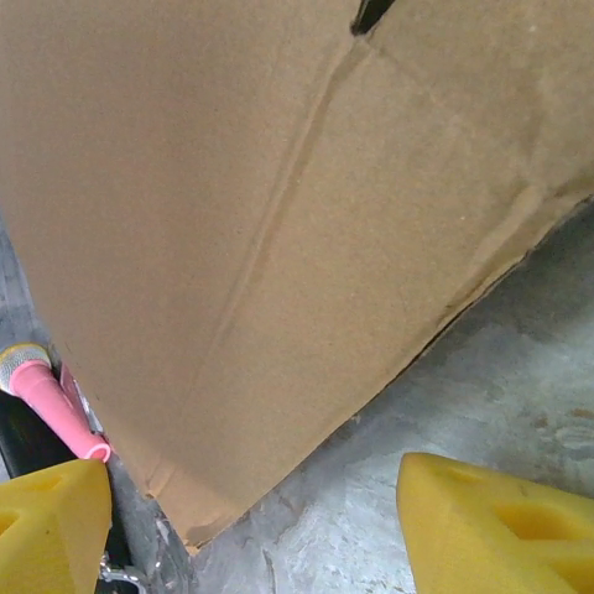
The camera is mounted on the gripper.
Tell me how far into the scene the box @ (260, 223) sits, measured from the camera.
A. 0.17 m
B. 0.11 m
B
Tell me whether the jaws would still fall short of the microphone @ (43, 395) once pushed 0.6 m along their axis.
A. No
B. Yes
A
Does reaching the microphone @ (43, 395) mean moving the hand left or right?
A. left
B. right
A
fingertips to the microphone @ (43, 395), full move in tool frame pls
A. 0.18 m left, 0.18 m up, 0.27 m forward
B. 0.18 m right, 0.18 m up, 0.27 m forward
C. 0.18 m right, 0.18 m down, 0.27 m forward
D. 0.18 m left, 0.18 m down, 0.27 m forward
D
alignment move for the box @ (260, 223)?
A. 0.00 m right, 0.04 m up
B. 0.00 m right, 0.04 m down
A
